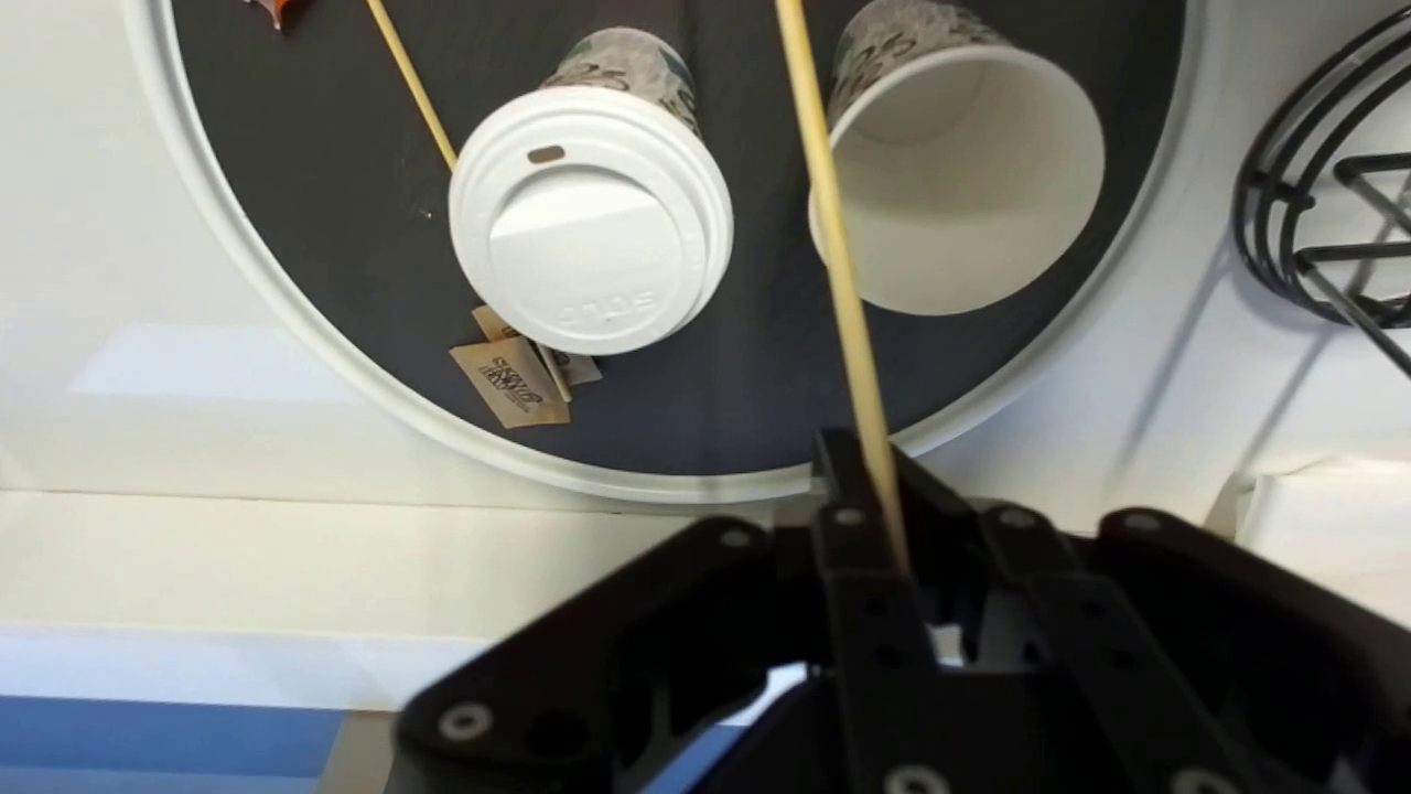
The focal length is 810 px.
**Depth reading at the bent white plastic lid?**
24.7 cm

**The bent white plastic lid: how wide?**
9.0 cm

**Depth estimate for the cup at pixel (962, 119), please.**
32.9 cm

